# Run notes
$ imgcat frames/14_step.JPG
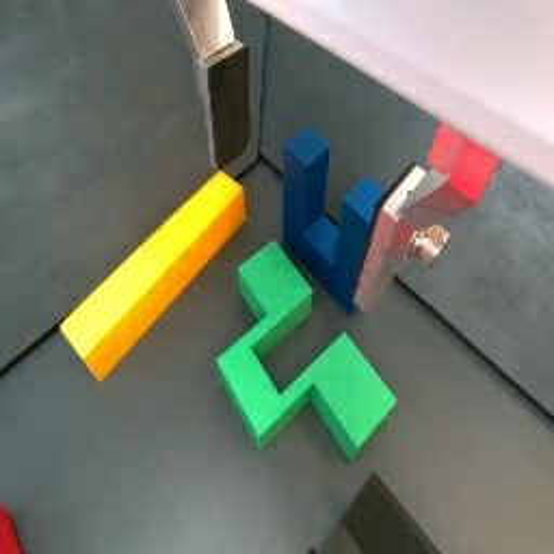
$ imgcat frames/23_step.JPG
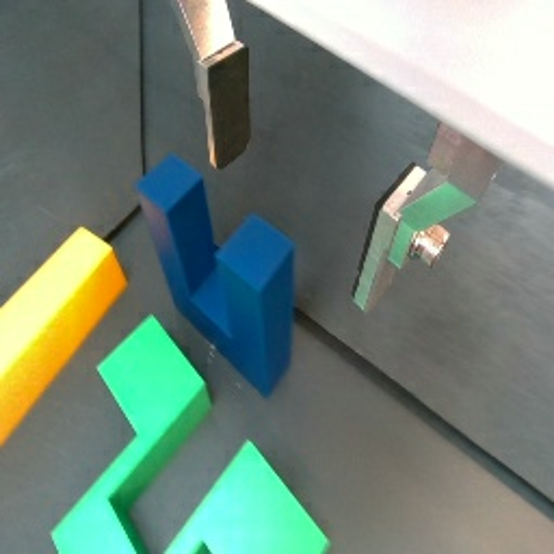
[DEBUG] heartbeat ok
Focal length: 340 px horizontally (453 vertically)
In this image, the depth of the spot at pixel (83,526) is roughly 18.1 centimeters.
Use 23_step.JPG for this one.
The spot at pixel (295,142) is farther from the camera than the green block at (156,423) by 6.2 centimeters.
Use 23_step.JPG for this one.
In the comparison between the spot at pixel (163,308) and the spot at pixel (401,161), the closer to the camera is the spot at pixel (401,161).
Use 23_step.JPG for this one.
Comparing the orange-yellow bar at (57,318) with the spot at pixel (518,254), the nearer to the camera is the spot at pixel (518,254).
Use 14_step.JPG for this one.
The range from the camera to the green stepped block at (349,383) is 27.3 centimeters.
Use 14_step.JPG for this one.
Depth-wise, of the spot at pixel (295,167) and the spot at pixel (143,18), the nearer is the spot at pixel (295,167).
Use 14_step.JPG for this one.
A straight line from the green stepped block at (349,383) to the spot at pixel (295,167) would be 14.6 centimeters long.
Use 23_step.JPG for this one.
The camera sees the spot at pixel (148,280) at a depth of 29.9 centimeters.
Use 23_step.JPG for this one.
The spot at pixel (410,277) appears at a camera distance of 23.5 centimeters.
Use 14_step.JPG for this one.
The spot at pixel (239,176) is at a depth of 43.0 centimeters.
